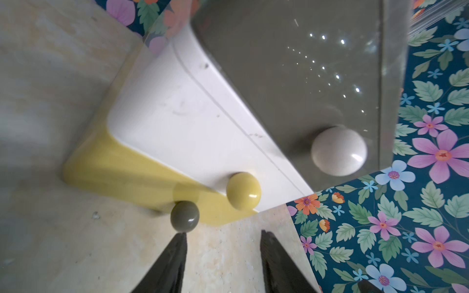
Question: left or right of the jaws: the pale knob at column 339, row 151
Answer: right

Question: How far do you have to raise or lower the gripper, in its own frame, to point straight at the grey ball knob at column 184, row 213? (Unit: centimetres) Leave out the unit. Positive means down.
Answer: 3.4

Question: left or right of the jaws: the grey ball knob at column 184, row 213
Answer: left

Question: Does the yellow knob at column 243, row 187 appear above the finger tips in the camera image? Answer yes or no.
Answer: Yes

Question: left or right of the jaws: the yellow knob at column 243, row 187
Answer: right

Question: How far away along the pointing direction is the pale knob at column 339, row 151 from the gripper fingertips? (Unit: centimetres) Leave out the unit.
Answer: 2.1

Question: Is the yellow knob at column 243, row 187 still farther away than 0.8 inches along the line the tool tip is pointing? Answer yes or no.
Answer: Yes

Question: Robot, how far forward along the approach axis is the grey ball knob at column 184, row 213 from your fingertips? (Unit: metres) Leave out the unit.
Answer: 0.050

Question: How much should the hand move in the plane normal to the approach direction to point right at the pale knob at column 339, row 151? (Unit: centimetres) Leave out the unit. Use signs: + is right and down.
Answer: [6.5, -4.3]

